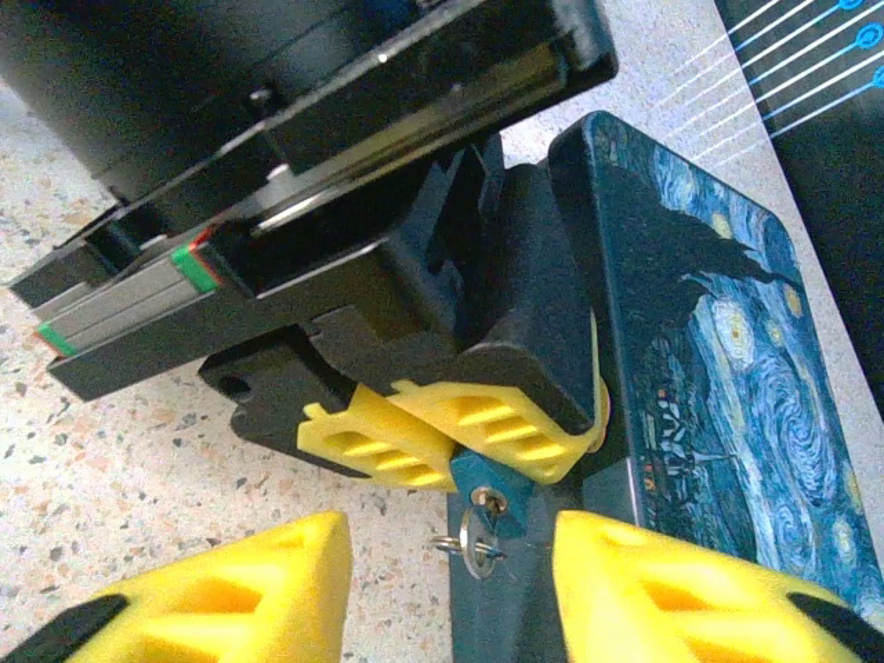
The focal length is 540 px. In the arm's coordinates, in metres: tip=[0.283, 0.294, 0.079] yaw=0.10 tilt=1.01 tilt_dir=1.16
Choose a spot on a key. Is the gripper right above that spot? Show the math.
Key: pixel (486, 532)
Where the gripper would land: (452, 537)
Error right in the image ≈ 0.022 m
Error up in the image ≈ 0.002 m
Image right, in the arm's axes = (cos(yaw), sin(yaw)) = (cos(0.10), sin(0.10)) = (0.995, 0.100)
Image up, in the arm's axes = (-sin(yaw), cos(yaw)) = (-0.100, 0.995)
Move = error right × image right + error up × image up = 0.022 × (0.995, 0.100) + 0.002 × (-0.100, 0.995) = (0.022, 0.004) m
Target = tip + move = (0.283, 0.294) + (0.022, 0.004) = (0.305, 0.298) m
Length of the move = √(0.022² + 0.004²) = 0.022 m
Lined up (within 0.02 m)? 0.022 ≥ 0.02, so no
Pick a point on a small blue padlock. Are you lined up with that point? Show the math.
Small blue padlock: pixel (484, 474)
Where the gripper would land: (452, 537)
Error right in the image ≈ 0.014 m
Error up in the image ≈ 0.013 m
Image right, in the arm's axes = (cos(yaw), sin(yaw)) = (cos(0.10), sin(0.10)) = (0.995, 0.100)
Image up, in the arm's axes = (-sin(yaw), cos(yaw)) = (-0.100, 0.995)
Move = error right × image right + error up × image up = 0.014 × (0.995, 0.100) + 0.013 × (-0.100, 0.995) = (0.013, 0.014) m
Target = tip + move = (0.283, 0.294) + (0.013, 0.014) = (0.296, 0.308) m
Length of the move = √(0.013² + 0.014²) = 0.019 m
Lined up (within 0.02 m)? 0.019 < 0.02, so yes
